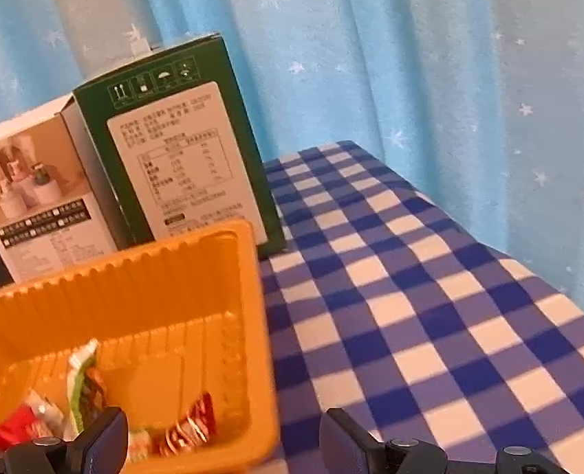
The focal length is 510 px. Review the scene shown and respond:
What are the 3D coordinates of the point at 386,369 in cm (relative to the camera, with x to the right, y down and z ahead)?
(6.2, 8.3, 31.8)

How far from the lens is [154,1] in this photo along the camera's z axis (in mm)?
641

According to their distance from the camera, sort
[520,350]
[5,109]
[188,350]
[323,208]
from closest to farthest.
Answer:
1. [520,350]
2. [188,350]
3. [323,208]
4. [5,109]

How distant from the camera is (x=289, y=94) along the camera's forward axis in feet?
2.267

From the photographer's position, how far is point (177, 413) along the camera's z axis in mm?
316

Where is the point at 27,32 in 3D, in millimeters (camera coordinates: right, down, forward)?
(-417, -350, 716)

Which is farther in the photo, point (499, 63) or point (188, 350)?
point (499, 63)

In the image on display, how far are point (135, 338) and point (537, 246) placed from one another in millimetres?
678

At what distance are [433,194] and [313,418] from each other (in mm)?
586

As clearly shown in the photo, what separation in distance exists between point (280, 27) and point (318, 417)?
522mm

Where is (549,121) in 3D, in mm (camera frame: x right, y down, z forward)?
(390, -180, 695)

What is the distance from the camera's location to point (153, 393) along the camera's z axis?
1.107 ft

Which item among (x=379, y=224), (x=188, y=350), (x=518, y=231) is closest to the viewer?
(x=188, y=350)

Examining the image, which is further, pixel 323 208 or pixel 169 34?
pixel 169 34

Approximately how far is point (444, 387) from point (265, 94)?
0.506 meters

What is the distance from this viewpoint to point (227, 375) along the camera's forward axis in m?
0.341

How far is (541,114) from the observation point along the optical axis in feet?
2.273

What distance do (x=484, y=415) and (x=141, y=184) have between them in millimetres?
312

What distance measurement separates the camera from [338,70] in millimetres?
676

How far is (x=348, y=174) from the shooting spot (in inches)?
23.70

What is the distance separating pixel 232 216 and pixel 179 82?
0.407 feet

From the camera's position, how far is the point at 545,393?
10.50 inches

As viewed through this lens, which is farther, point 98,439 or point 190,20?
point 190,20
